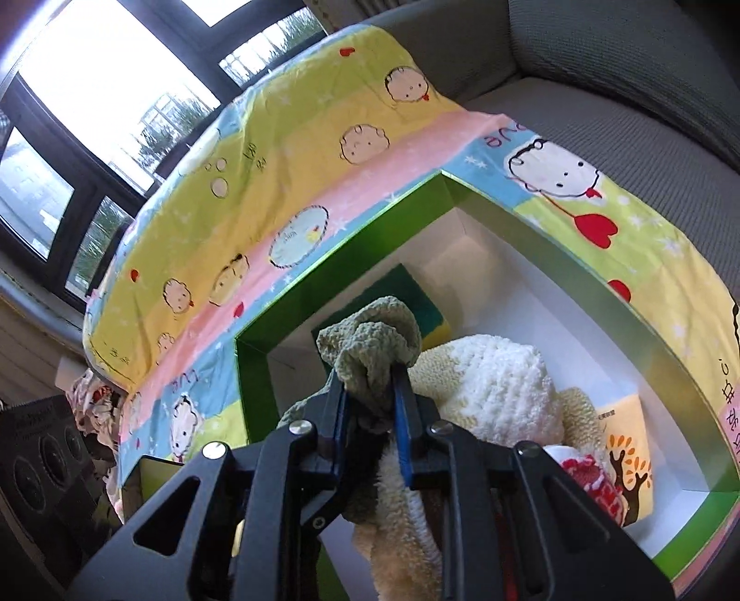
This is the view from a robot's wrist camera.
Q: Out of pixel (424, 89) and pixel (556, 242), which is closer in? Tell me briefly.
A: Between pixel (424, 89) and pixel (556, 242), the one more in the foreground is pixel (556, 242).
Q: Calculate the distance from pixel (556, 242) to pixel (422, 452). In inches, please. Tell me briefly.
A: Measured point to point, pixel (556, 242) and pixel (422, 452) are 4.3 inches apart.
Q: camera to pixel (373, 294) distance pls
In inches, please. Tell me briefly.
A: The camera is separated from pixel (373, 294) by 8.1 inches.
